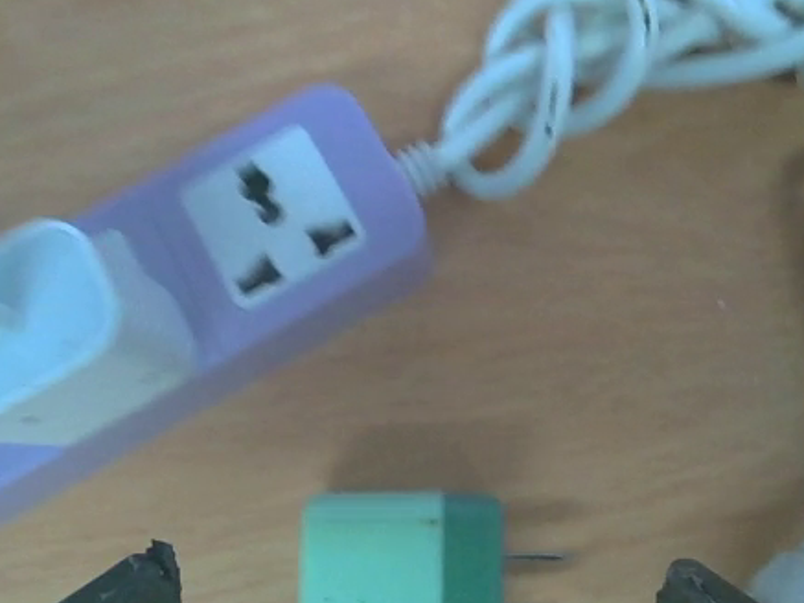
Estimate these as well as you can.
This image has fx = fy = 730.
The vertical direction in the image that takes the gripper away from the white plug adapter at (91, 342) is down.
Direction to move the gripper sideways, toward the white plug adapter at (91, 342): left.
